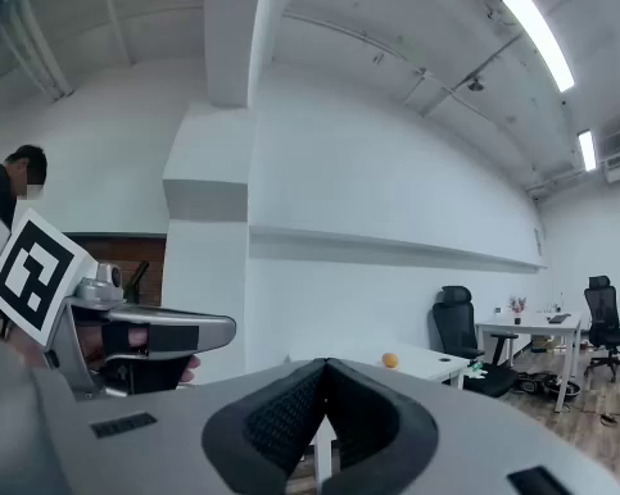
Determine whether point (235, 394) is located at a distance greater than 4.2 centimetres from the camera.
Yes

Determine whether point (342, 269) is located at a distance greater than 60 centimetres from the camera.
Yes

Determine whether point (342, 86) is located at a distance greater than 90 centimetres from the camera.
Yes

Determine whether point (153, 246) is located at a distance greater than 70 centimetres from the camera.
Yes

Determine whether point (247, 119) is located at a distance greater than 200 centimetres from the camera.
No

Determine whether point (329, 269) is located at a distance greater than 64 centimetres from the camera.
Yes

